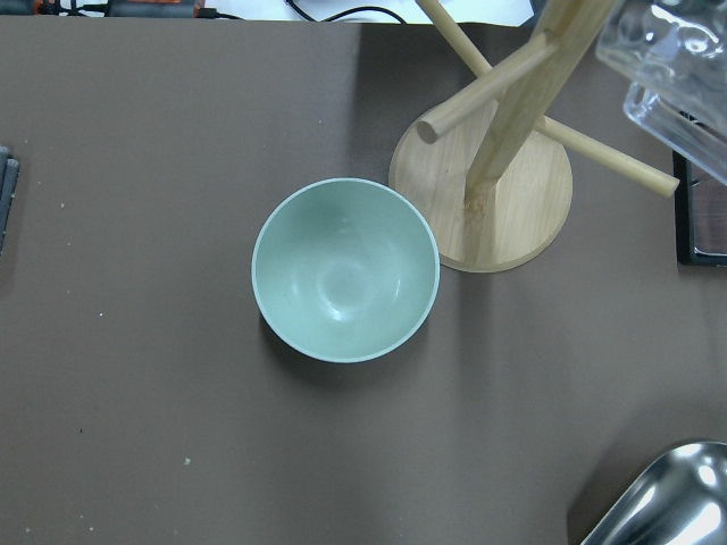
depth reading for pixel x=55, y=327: 17 inches
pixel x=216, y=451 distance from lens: 16 inches
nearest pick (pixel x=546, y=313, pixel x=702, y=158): pixel x=702, y=158
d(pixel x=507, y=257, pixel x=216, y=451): 11 inches
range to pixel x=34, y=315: 17 inches
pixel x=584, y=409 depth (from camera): 16 inches
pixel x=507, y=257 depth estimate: 17 inches
